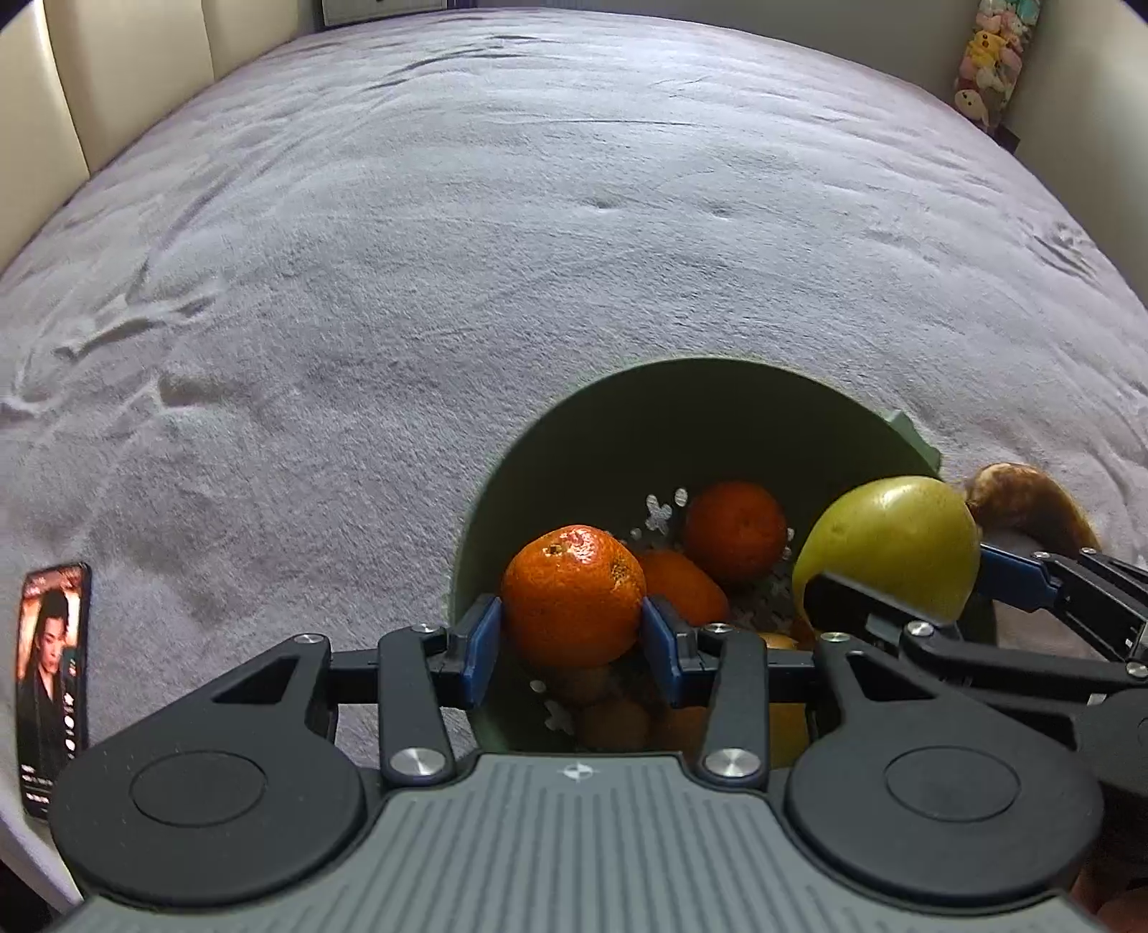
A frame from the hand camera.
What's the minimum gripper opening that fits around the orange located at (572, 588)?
Approx. 4.0 cm
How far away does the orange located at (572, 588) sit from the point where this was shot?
Approx. 14.3 cm
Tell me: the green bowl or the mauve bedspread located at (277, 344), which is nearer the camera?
The green bowl
